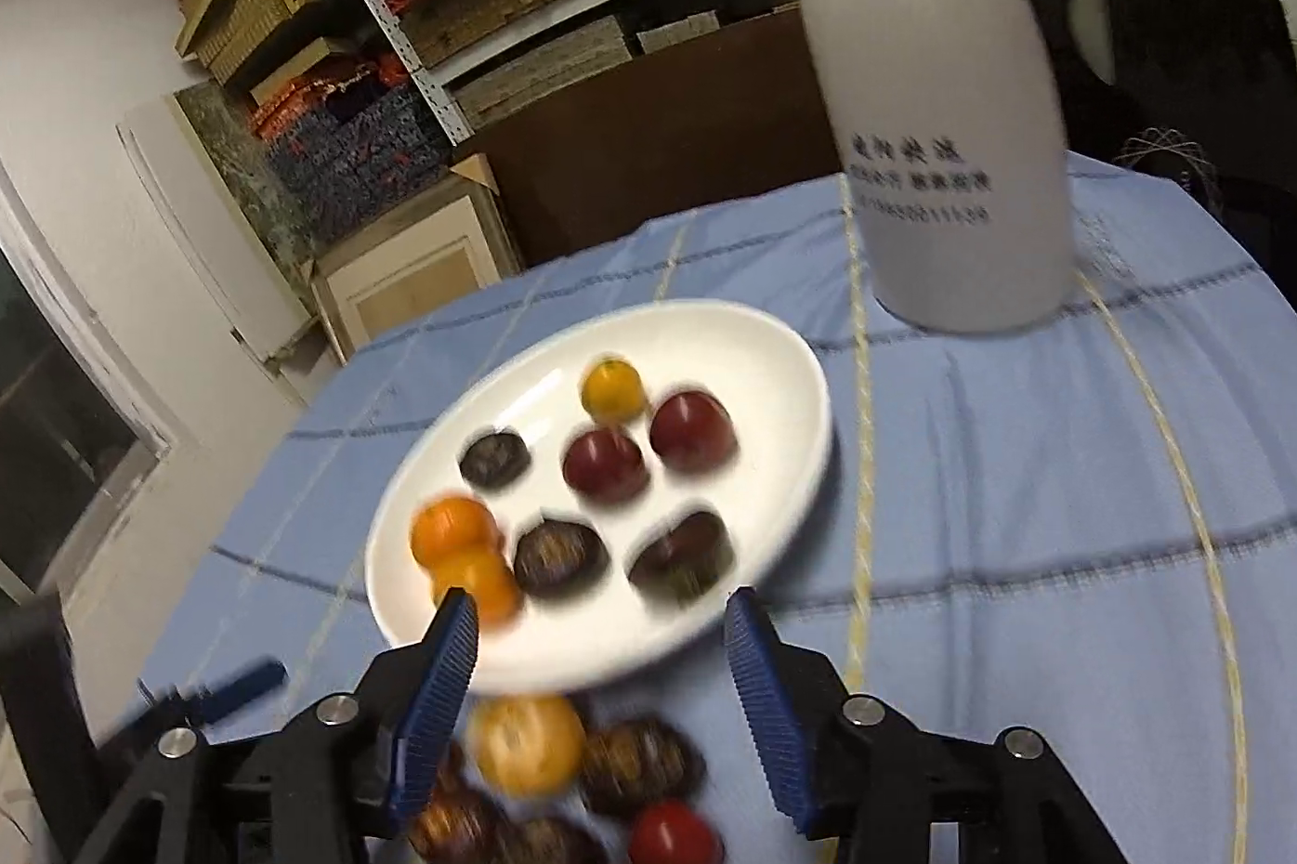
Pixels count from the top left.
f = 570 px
How wide is the dark red round fruit at (690, 437), for grasping purposes in cm? Round it. Write numbers in words.
Answer: four centimetres
Work out whether the dark red round fruit at (690, 437) or the white plate at (737, 353) is the more distant one.
Answer: the white plate
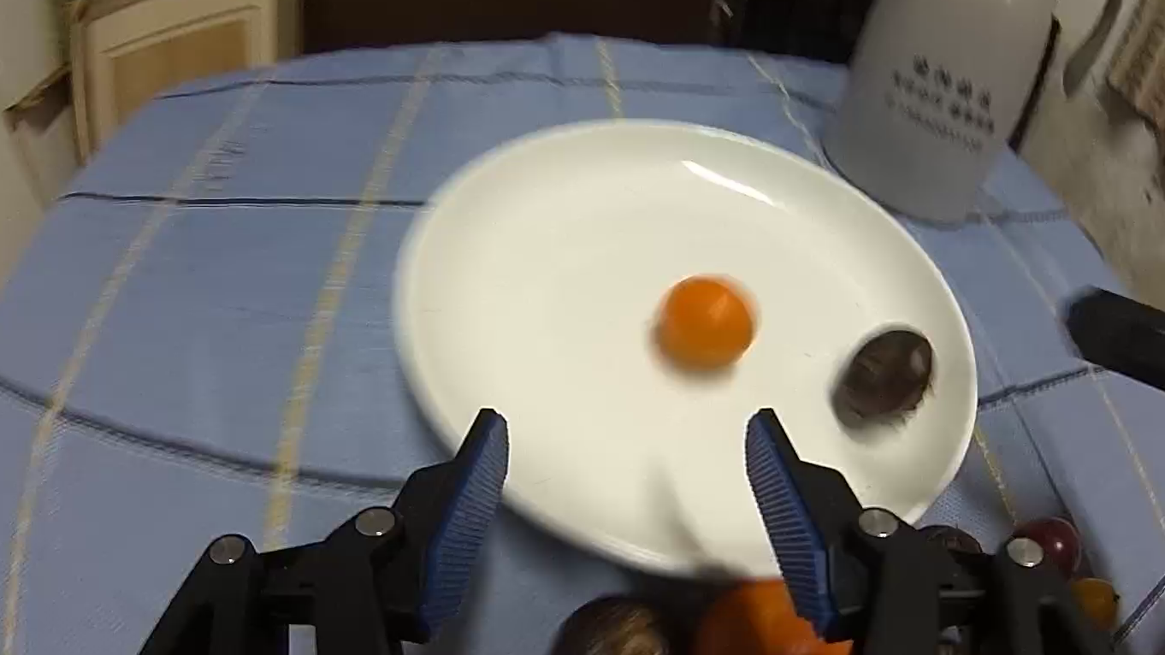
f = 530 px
How wide is the small orange fruit at (706, 324), for grasping purposes in cm? Round it. Write numbers in words.
Answer: four centimetres
Work out whether the small orange fruit at (706, 324) or the white plate at (535, 274) is the more distant one.
Answer: the white plate
